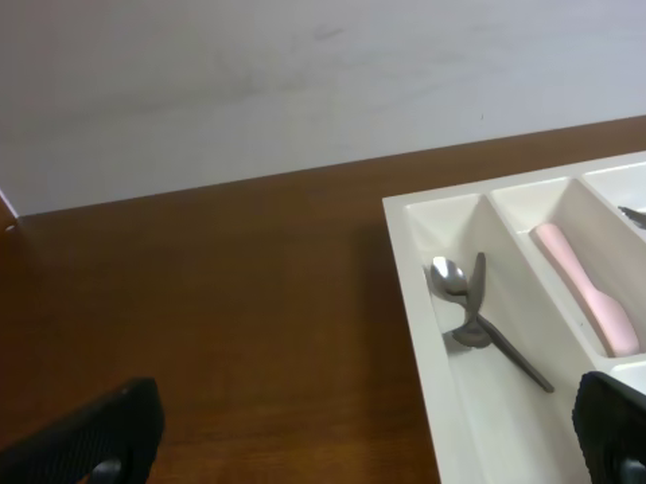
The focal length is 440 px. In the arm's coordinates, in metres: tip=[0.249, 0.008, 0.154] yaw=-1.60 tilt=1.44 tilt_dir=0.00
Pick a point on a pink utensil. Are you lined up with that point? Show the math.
Pink utensil: at (617, 334)
Spot straight below the gripper: below the picture
Offset right in the picture ≈ 0.142 m
Offset up in the picture ≈ 0.149 m
Picture right, in the arm's axes = (cos(yaw), sin(yaw)) = (cos(-1.60), sin(-1.60)) = (-0.029, -1.000)
Picture up, in the arm's axes = (-sin(yaw), cos(yaw)) = (1.000, -0.029)
Move = offset right × picture right + offset up × picture up = 0.142 × (-0.029, -1.000) + 0.149 × (1.000, -0.029) = (0.145, -0.146) m
Goal = tip + move = (0.249, 0.008) + (0.145, -0.146) = (0.394, -0.138) m
Length of the move = √(0.145² + (-0.146)²) = 0.206 m
Lined up (within 0.02 m)? 0.206 ≥ 0.02, so no
